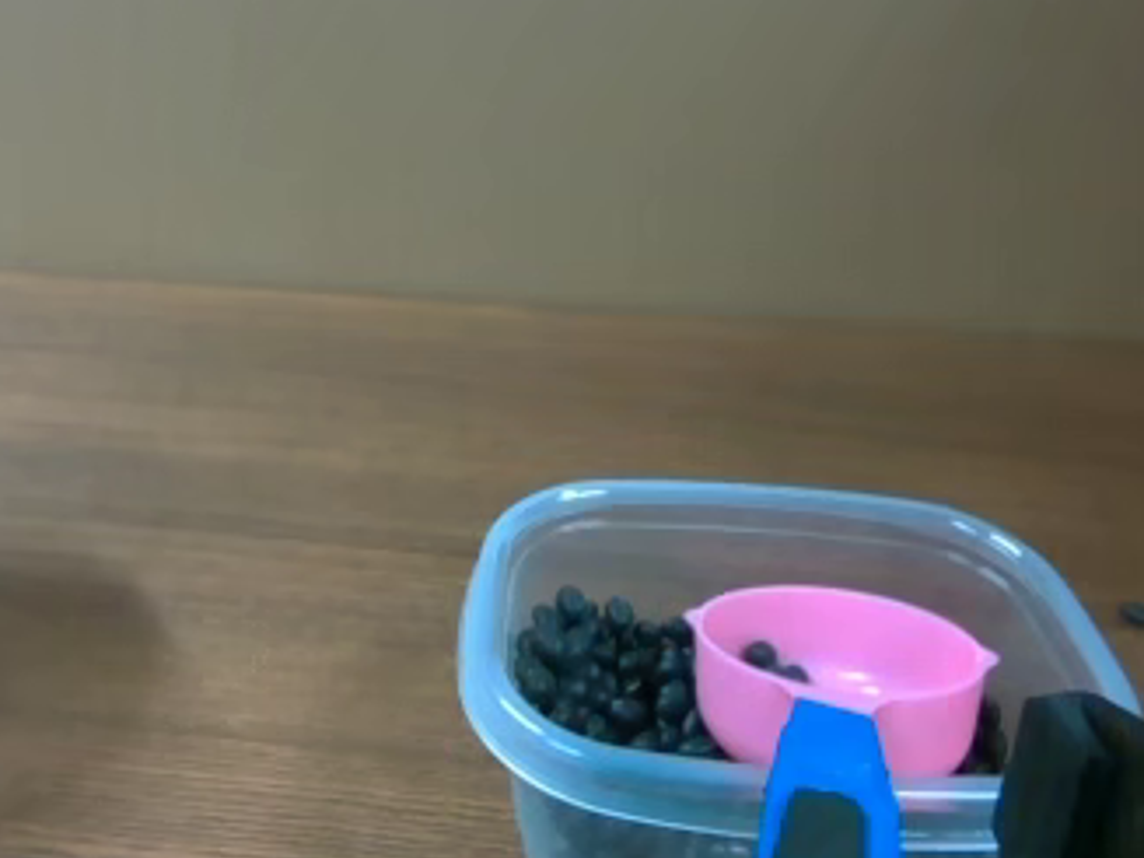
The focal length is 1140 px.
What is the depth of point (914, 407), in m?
0.550
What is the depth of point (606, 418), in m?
0.526
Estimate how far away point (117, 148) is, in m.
0.623
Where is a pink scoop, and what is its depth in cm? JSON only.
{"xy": [893, 660], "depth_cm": 31.9}
